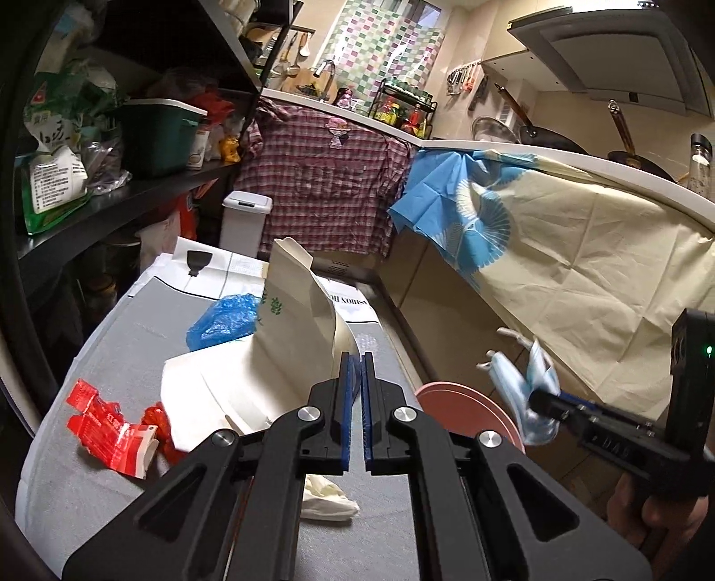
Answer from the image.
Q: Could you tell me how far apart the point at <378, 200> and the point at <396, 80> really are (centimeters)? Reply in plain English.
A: The Euclidean distance from the point at <378, 200> to the point at <396, 80> measures 96 cm.
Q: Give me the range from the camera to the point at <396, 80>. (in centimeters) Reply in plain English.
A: From the viewpoint of this photo, the point at <396, 80> is 139 cm away.
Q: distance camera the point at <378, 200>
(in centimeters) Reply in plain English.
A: The point at <378, 200> lies at roughly 125 cm from the camera.
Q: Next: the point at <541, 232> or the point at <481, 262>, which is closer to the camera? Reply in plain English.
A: The point at <541, 232> and the point at <481, 262> differ in depth, and the closer of them is the point at <541, 232>.
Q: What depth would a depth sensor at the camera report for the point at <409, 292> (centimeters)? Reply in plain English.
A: Measured from the camera, the point at <409, 292> is 110 cm away.
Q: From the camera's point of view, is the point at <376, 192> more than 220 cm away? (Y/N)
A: N.
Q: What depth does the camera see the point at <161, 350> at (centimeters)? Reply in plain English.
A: By my estimate, the point at <161, 350> is 28 cm from the camera.
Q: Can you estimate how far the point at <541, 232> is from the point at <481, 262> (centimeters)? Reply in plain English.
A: The point at <481, 262> and the point at <541, 232> sit about 18 cm from each other.
